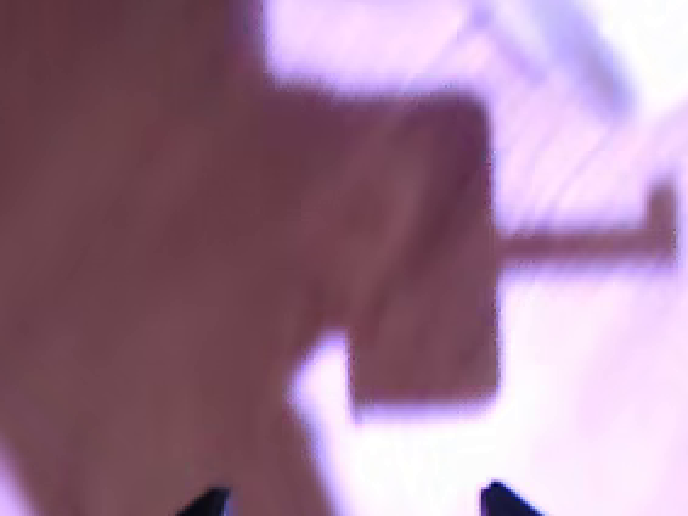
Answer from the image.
If you measured straight from the spot at pixel (x=88, y=217) to the spot at pixel (x=295, y=422) with a ruler, what would you get (m)? 0.059 metres
If I drew a straight line from the spot at pixel (x=504, y=1) to the spot at pixel (x=545, y=203), how long would it be (m)? 0.046 metres
What's the range from the camera to the spot at pixel (x=587, y=470) (m)? 0.226 metres
Say the depth of the spot at pixel (x=504, y=1). (Unit: m) 0.192 metres
I'd like the distance from the camera to the spot at pixel (x=88, y=217). (Unit: m) 0.218 metres
Distance of the spot at pixel (x=497, y=259) relative to the spot at pixel (x=645, y=485) (m)? 0.056 metres
Tell me how far into the scene the spot at pixel (x=545, y=203) sits, measured from the camera. (Unit: m) 0.221 metres
quick q: the spot at pixel (x=497, y=259) under 0.09 metres from the cam? Answer yes or no. No
